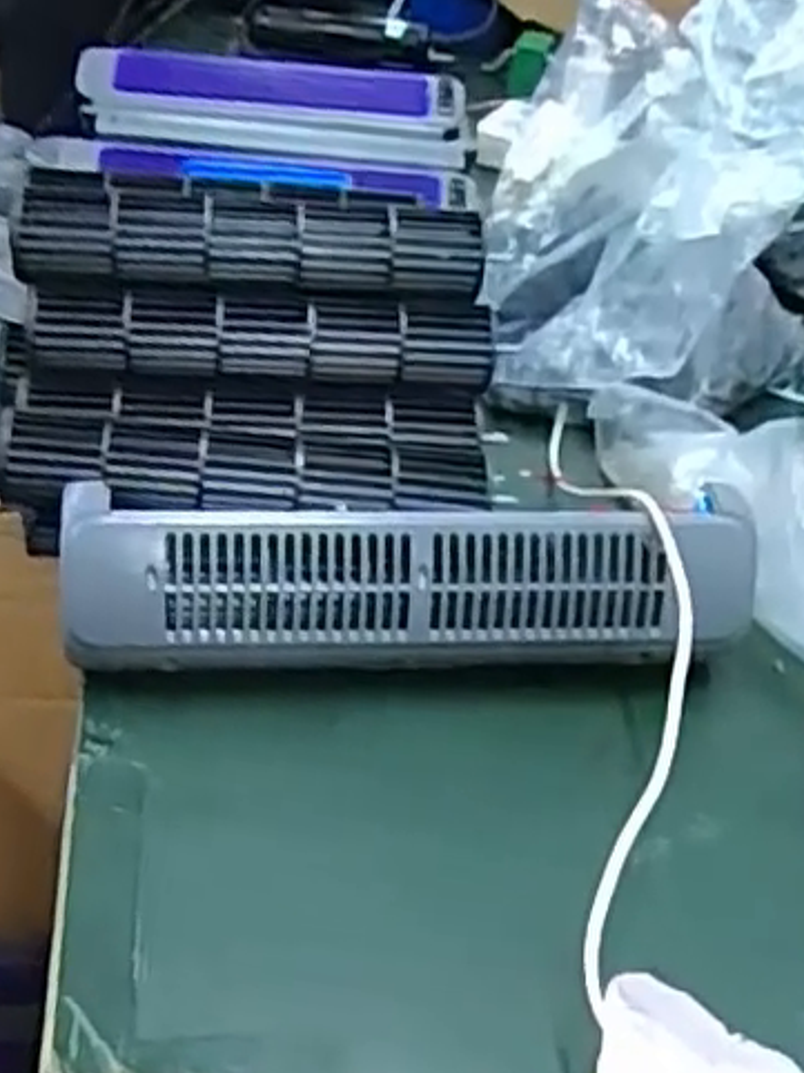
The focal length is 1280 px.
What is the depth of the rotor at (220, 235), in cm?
59.8
